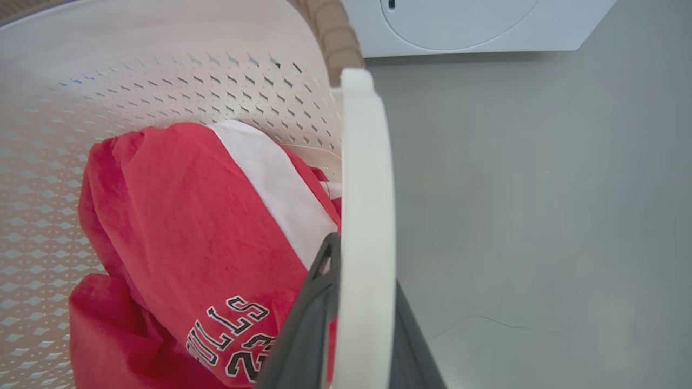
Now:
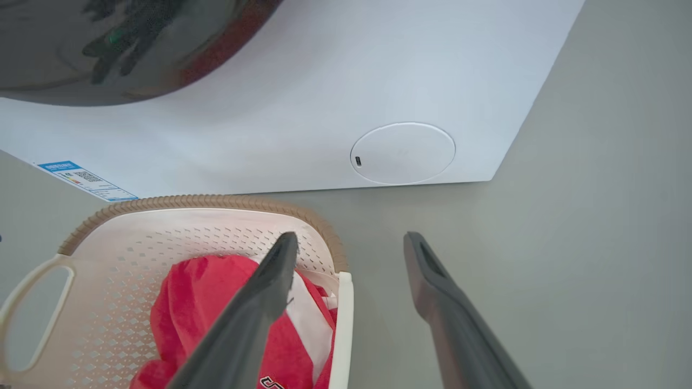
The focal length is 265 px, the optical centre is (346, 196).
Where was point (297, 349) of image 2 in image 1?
[282, 254]
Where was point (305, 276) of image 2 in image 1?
[292, 152]
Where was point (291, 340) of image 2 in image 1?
[273, 242]
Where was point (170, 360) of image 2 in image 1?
[116, 275]
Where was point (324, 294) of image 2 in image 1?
[323, 177]
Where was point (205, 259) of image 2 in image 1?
[141, 132]
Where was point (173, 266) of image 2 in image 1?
[95, 145]
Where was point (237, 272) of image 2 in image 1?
[185, 148]
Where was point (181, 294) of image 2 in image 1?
[109, 184]
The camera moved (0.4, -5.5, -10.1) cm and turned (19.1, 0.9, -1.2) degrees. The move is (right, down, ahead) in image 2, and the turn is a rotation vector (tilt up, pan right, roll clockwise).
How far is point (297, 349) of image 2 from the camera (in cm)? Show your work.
Match in image 1: (282, 254)
Lens distortion: small
Without the rotation = (282, 254) rotated by (-19.1, -0.9, 1.2) degrees = (266, 357)
Shift in x = 266 - 297 = -31 px
Pixels from centre = 266 - 346 = -80 px
Depth = (focal length × move right - pixels from centre × move ahead) / shift = (265 × 0.4 - (-80) × (-10.1)) / (-31) = (106 - 808) / (-31) = -702 / (-31) = 22.6 cm
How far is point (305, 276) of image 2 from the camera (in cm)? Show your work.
Match in image 1: (292, 152)
Lens distortion: small
Without the rotation = (292, 152) rotated by (-19.1, -0.9, 1.2) degrees = (288, 240)
Shift in y = 240 - 276 = -36 px
Pixels from centre = 240 - 196 = 44 px
Depth = (focal length × move down - pixels from centre × move ahead) / shift = (265 × (-5.5) - 44 × (-10.1)) / (-36) = (-1457.5 - (-444.4)) / (-36) = -1013.1 / (-36) = 28.1 cm
